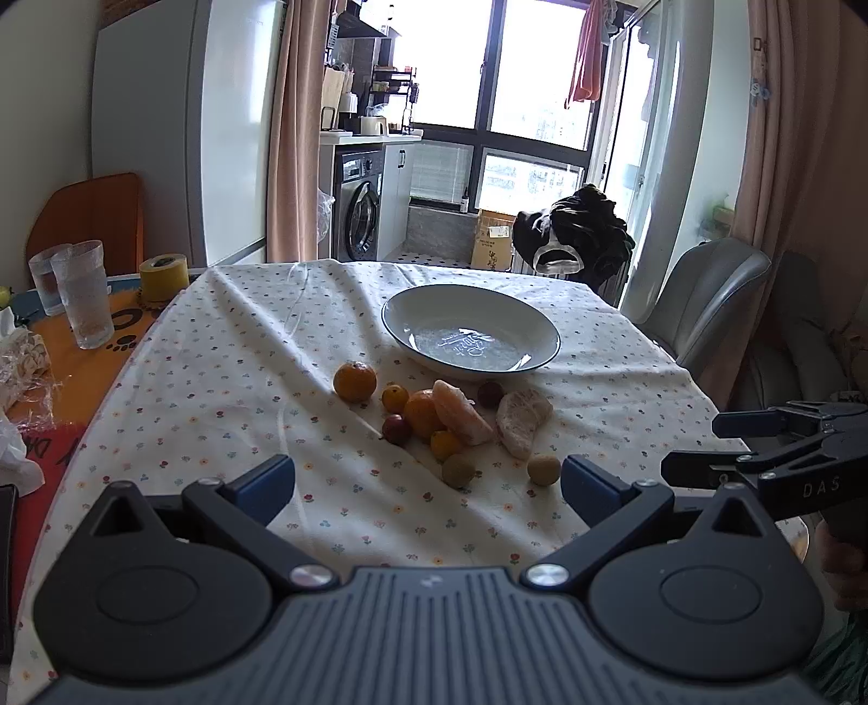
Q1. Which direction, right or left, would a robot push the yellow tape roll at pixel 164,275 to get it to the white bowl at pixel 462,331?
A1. Right

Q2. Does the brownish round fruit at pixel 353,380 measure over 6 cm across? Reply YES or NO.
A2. NO

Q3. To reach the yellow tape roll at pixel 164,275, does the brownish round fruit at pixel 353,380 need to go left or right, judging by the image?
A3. Left

